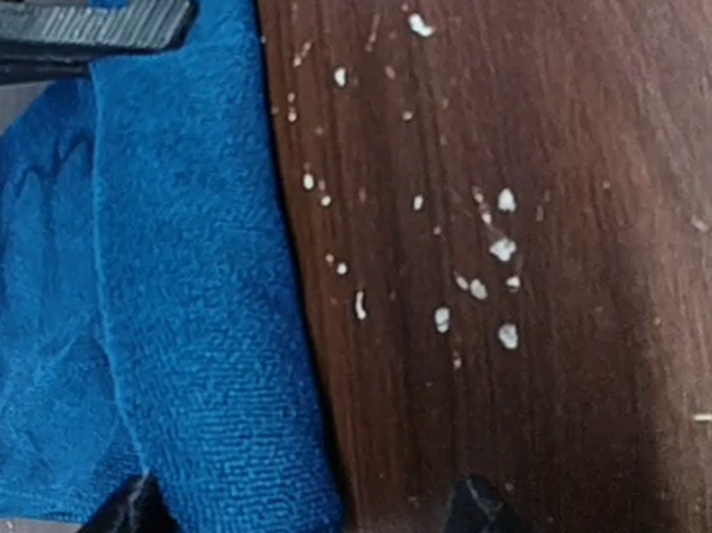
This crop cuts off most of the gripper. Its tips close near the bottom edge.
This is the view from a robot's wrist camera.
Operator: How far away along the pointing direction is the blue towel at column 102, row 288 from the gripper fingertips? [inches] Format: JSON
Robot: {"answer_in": 1.5}
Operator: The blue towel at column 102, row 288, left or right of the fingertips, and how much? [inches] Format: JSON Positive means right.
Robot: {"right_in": -1.5}
